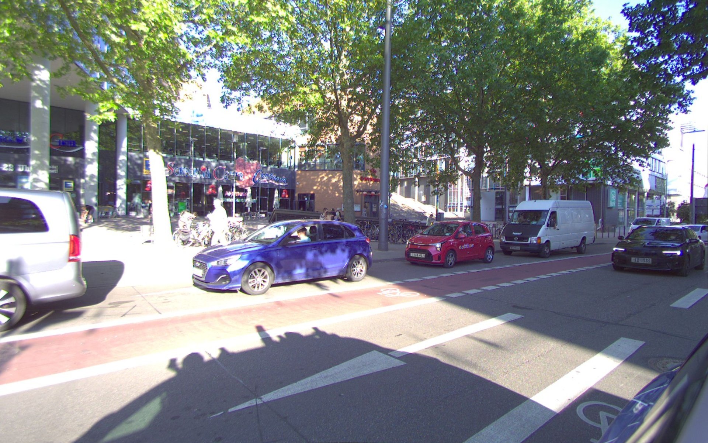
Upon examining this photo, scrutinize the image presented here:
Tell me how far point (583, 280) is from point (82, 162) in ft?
113

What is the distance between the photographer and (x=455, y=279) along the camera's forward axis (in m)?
9.11

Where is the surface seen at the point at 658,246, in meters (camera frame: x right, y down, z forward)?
(8.89, 0.79, 10.54)

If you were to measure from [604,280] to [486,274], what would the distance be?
2800 mm

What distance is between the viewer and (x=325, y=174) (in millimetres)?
45162

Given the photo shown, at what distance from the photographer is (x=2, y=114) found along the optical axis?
1319 inches

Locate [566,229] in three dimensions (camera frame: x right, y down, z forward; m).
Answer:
(9.72, 0.52, 16.39)

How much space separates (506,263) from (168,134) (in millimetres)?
44439

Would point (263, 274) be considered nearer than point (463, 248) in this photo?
Yes

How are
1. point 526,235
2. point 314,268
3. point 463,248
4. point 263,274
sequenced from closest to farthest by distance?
1. point 263,274
2. point 314,268
3. point 463,248
4. point 526,235

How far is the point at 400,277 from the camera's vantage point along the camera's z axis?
928cm

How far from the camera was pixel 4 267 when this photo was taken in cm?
476

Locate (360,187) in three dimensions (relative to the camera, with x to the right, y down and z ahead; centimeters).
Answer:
(143, -356, 4532)

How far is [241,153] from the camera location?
44246 mm

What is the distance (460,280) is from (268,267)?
474cm

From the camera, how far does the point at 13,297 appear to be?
191 inches

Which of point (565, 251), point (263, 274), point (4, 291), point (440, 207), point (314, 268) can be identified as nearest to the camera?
point (4, 291)

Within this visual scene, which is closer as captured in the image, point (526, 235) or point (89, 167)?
point (526, 235)

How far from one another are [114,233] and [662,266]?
2381 centimetres

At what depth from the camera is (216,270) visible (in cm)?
691

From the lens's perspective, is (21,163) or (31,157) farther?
(21,163)

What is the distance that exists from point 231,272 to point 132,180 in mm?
34641

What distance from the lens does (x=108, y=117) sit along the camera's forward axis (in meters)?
10.9
